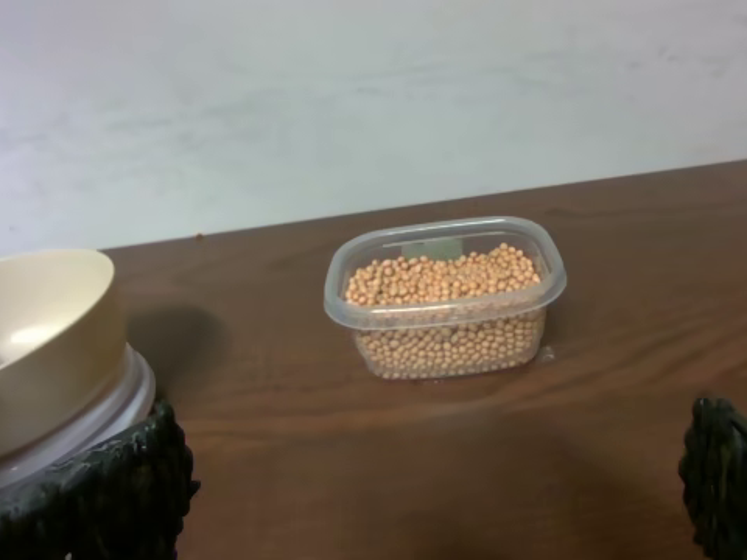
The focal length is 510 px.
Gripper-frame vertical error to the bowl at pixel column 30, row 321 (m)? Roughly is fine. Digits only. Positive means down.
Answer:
0.11
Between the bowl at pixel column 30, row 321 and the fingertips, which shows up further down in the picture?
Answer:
the fingertips
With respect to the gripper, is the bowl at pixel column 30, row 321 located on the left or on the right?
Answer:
left
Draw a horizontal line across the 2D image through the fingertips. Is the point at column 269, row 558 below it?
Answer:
yes
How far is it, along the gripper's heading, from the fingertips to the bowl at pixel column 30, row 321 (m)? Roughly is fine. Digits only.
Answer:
0.25
